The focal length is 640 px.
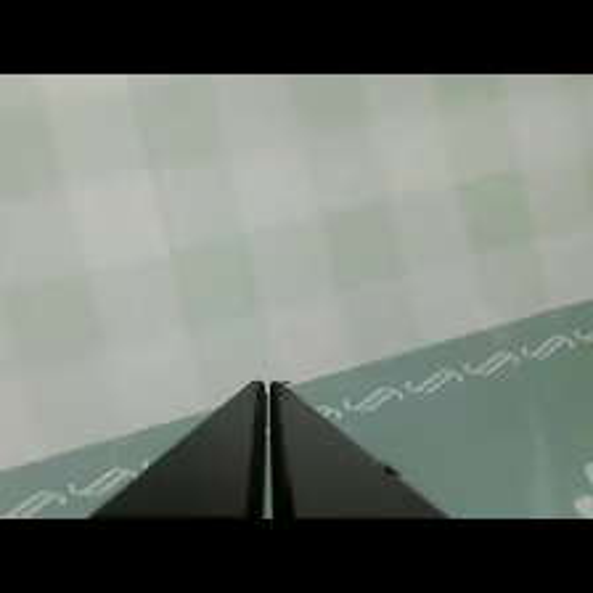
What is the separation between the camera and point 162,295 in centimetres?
30.8

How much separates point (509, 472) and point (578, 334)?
0.284 feet

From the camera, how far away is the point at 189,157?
309 millimetres

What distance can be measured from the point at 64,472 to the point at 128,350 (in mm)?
64

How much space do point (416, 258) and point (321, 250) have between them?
52 millimetres

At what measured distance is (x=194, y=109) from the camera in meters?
0.309

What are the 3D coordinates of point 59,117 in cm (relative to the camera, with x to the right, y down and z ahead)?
(-10.1, -8.8, 29.6)

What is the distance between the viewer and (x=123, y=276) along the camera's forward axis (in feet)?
0.995

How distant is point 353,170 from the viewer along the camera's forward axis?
1.074 feet

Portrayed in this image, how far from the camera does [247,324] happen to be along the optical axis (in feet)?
1.039

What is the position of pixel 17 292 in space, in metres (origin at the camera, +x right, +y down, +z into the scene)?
(-0.119, -0.007, 0.293)

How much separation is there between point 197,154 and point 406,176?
109 mm

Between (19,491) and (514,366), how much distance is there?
10.26 inches

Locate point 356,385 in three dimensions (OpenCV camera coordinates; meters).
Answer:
(0.041, 0.040, 0.329)

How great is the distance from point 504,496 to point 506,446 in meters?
0.027

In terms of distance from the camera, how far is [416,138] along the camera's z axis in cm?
33.4

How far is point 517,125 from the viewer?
34.6 cm

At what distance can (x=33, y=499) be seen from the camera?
295 millimetres
